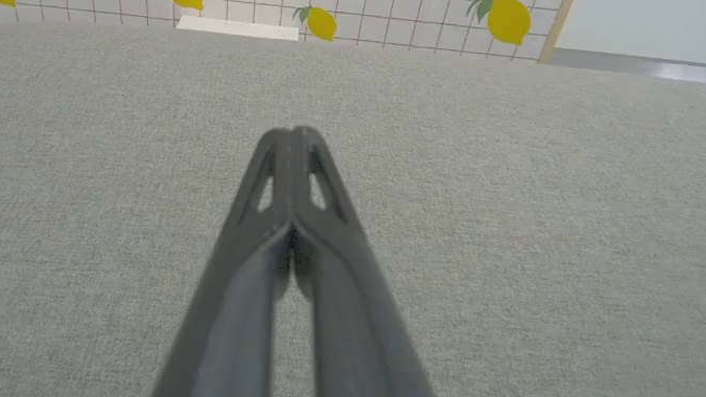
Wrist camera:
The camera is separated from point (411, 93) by 0.371 m.
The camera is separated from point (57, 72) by 0.333 m.
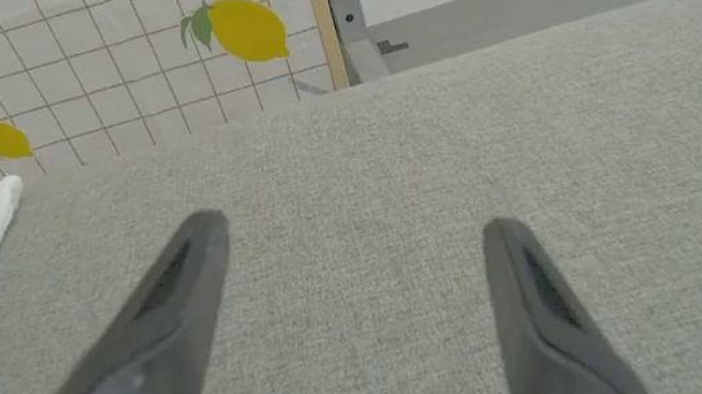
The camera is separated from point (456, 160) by 0.248 m.
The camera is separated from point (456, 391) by 0.170 m.
